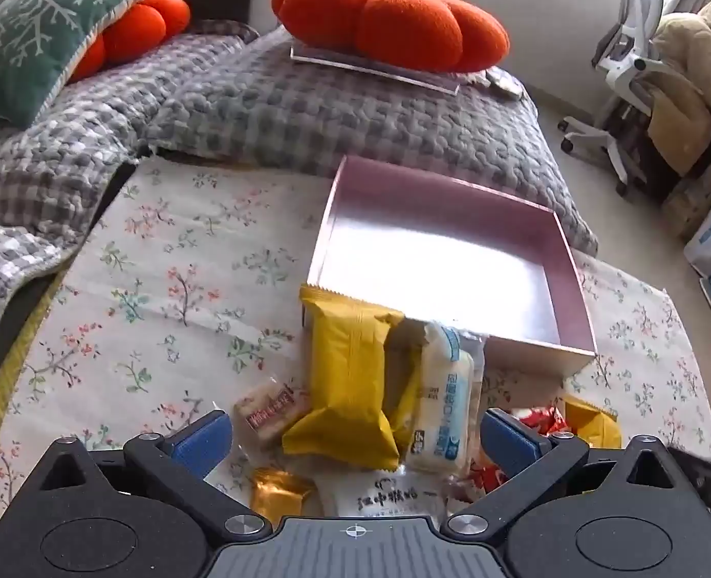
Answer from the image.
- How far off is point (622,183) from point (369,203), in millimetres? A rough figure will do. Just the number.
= 1423
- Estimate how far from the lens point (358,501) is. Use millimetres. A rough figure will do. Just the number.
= 220
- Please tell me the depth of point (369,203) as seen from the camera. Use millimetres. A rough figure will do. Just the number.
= 398
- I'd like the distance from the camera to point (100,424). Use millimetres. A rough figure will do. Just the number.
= 229
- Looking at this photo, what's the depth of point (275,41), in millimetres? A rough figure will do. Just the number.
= 476
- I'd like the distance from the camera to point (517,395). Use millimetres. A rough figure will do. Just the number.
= 295
